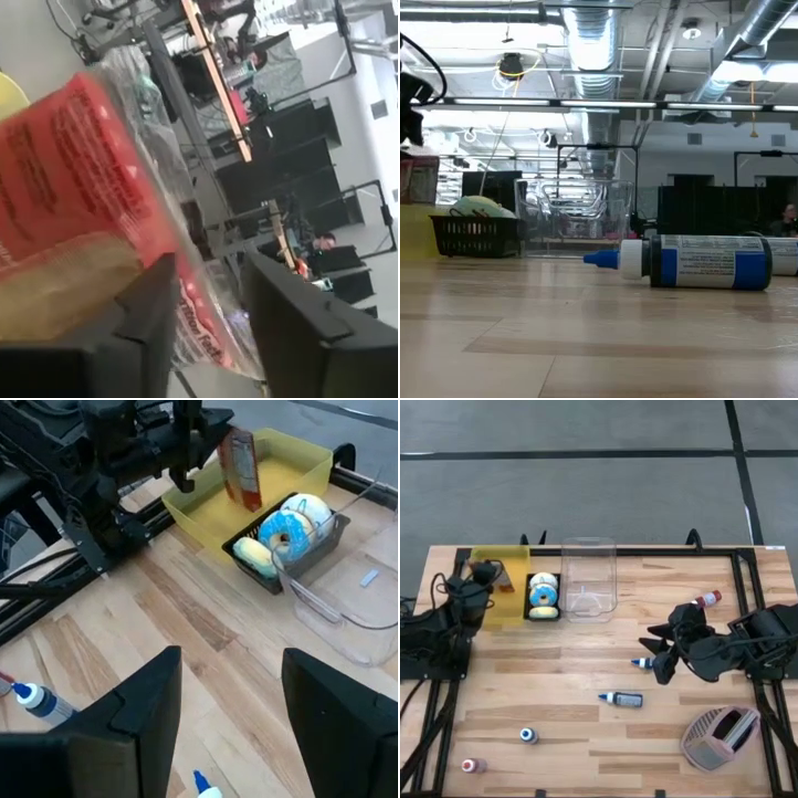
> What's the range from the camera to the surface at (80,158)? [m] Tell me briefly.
Approximately 0.10m.
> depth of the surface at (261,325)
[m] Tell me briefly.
Close to 0.09m.
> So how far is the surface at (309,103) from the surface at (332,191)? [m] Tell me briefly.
Approximately 0.93m.
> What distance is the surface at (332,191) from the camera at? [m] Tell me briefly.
It's 3.76m away.
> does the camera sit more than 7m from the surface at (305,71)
no
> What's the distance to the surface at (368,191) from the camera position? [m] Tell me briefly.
It's 3.65m away.
